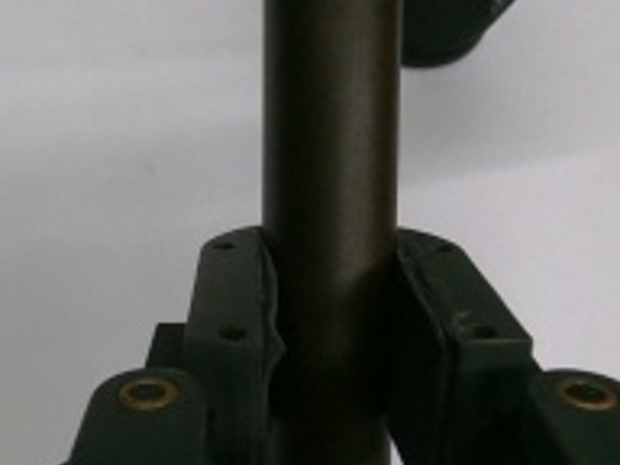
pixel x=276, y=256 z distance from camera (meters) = 0.086
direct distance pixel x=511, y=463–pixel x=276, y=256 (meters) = 0.036
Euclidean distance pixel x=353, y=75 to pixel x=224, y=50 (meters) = 0.167
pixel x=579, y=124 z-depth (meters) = 0.291
